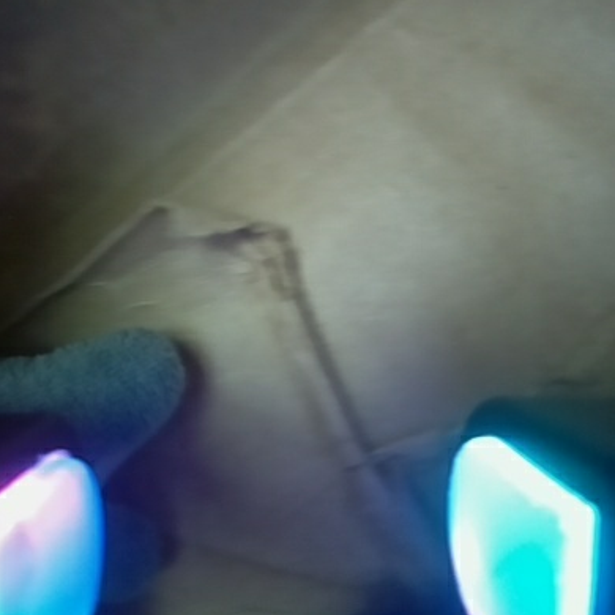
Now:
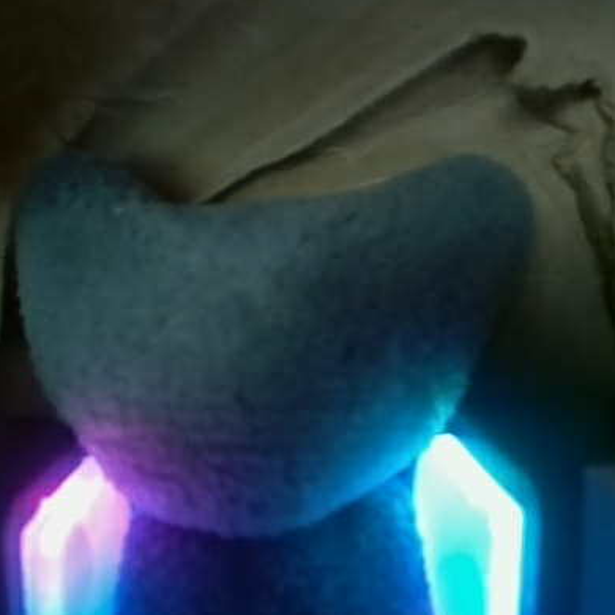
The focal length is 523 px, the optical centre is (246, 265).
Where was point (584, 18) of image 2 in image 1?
[263, 184]
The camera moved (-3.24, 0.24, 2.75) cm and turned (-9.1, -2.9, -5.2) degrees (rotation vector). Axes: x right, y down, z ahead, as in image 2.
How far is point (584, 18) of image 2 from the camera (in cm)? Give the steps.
Same point in image 1: (263, 184)
Lens distortion: too large to triangulate
Depth by eye ≈ 6.1 cm
